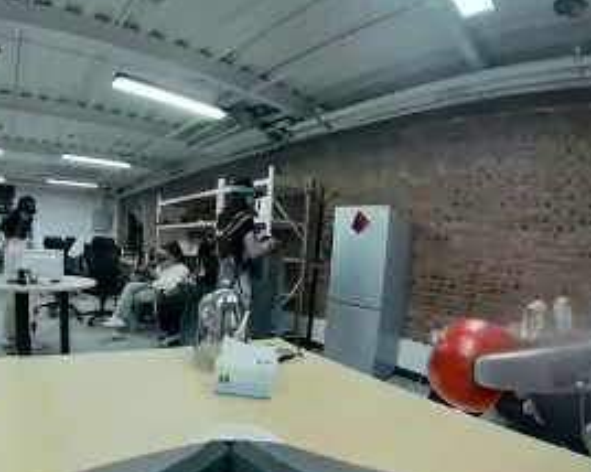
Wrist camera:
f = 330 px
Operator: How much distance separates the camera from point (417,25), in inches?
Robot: 95 in
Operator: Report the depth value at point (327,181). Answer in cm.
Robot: 379 cm
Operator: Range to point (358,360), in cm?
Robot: 266 cm
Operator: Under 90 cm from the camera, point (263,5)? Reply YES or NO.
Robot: NO
